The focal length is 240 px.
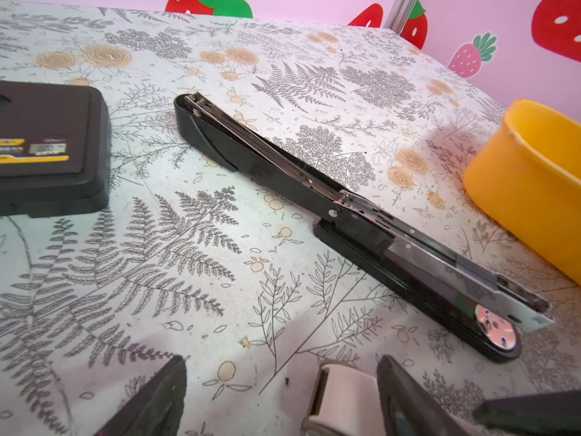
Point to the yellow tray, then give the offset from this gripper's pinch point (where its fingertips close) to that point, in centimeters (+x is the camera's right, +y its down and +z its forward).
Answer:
(549,181), offset (20.9, -8.1, 10.9)

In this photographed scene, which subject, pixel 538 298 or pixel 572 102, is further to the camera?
pixel 572 102

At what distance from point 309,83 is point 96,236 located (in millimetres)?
287

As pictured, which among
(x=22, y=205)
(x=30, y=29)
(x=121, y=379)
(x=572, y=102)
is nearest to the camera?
(x=121, y=379)

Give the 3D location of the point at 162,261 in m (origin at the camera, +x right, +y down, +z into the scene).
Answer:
(-0.074, 0.024, 0.138)

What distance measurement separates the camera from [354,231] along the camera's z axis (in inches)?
6.52

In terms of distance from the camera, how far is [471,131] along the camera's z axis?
1.222 feet

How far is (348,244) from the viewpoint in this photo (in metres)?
0.171

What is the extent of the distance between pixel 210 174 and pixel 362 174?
5.56 inches

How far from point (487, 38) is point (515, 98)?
130 millimetres

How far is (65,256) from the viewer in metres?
0.126

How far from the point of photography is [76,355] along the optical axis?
0.103 metres

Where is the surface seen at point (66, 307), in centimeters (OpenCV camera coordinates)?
(-10.8, 4.0, 11.3)

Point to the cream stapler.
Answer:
(345, 396)

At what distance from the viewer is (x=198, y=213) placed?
0.536ft

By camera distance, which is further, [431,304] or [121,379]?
[431,304]

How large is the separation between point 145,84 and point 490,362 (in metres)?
0.344

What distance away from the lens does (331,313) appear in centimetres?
14.8

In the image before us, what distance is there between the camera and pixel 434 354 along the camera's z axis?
0.150 m
